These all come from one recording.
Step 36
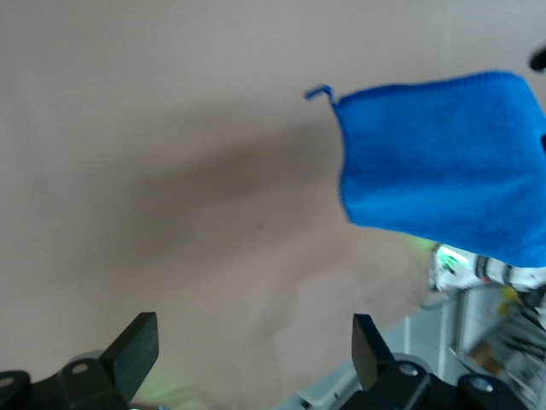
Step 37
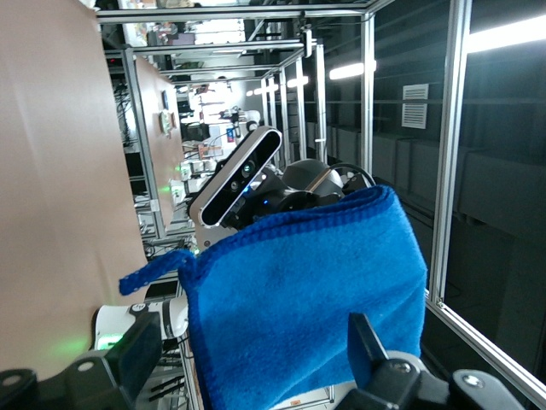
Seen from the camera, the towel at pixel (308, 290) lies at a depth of 18 cm.
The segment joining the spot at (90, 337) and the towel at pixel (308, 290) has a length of 93 cm.
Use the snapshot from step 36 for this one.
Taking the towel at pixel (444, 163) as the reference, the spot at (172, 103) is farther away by 22 cm.
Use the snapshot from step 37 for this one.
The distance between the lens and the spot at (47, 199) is 76 cm.
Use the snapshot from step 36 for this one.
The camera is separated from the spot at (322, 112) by 68 cm.
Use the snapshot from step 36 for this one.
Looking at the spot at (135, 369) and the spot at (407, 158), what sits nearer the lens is the spot at (135, 369).
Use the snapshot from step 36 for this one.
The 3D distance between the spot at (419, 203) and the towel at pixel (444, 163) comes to 4 cm.
